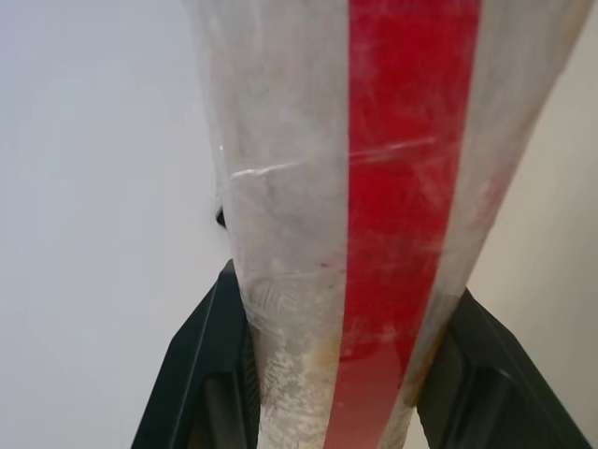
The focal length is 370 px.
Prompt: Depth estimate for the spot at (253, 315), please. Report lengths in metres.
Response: 0.065 m

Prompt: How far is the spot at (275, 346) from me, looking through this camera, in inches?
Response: 2.6 in

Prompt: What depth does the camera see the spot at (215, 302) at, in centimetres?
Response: 6.7 cm

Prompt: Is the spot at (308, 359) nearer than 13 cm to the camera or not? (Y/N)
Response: Y

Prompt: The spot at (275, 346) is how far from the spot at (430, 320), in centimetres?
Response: 2.7 cm

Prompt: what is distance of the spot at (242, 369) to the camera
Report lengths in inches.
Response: 2.4 in

